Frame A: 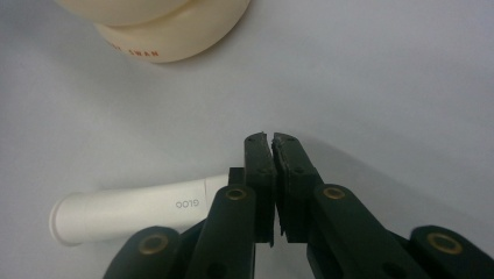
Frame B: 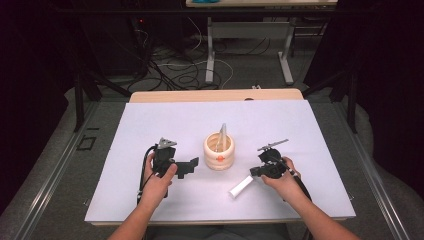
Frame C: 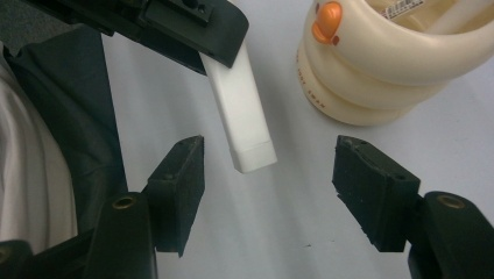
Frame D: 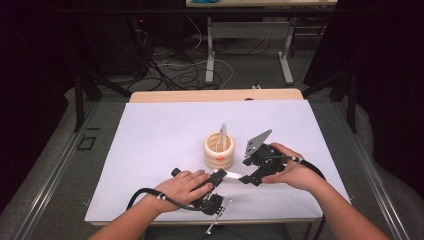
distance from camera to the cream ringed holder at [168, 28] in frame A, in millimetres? approx. 117 millimetres
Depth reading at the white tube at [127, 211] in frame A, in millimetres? approx. 104 millimetres
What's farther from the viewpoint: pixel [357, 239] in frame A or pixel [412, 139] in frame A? pixel [412, 139] in frame A
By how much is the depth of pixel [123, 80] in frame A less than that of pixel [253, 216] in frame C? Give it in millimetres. 28 millimetres
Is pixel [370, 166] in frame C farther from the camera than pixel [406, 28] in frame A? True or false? false
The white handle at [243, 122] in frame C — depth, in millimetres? approx. 118 millimetres
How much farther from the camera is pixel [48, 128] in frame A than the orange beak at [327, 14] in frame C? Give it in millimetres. 41 millimetres
